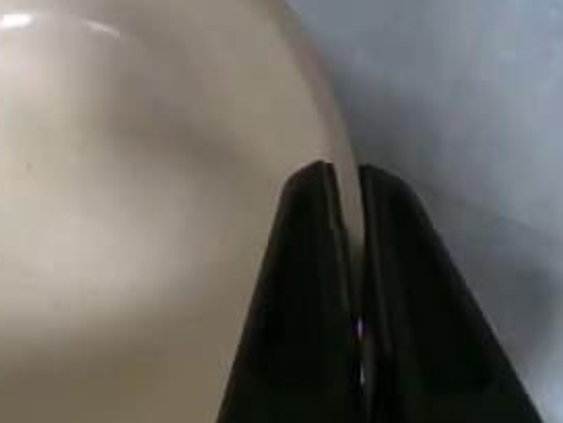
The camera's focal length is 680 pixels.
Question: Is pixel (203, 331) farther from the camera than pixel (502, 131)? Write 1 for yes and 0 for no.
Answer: 0

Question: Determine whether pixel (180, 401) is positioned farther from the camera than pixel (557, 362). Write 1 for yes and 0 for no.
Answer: 0

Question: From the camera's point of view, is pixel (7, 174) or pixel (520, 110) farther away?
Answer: Pixel (520, 110).

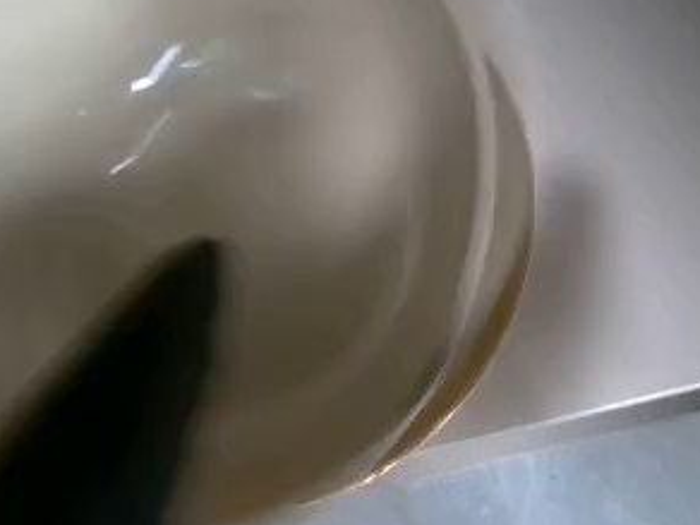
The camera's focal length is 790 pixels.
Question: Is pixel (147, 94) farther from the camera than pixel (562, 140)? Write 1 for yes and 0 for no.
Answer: 0

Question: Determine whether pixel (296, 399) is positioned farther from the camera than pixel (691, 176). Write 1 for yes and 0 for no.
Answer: 0

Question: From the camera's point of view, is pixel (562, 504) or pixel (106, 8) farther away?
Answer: Pixel (562, 504).

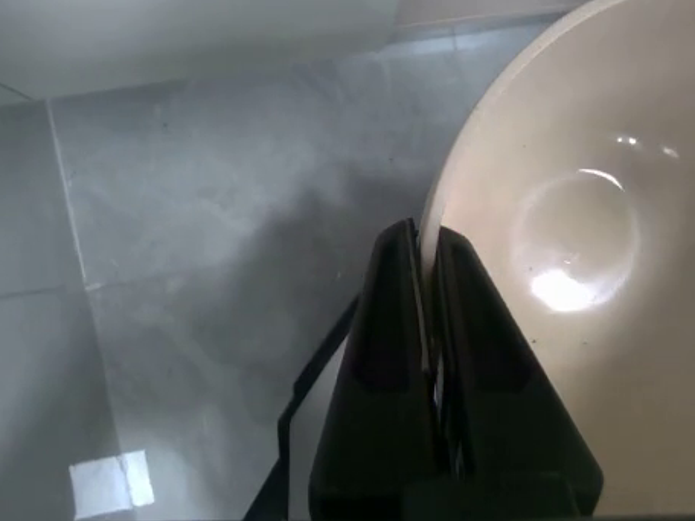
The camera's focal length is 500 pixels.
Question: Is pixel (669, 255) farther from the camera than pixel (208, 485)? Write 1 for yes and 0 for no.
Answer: 0

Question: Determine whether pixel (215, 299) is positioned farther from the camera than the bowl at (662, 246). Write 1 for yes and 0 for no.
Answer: 1

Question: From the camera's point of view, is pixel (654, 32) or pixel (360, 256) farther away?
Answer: Pixel (360, 256).

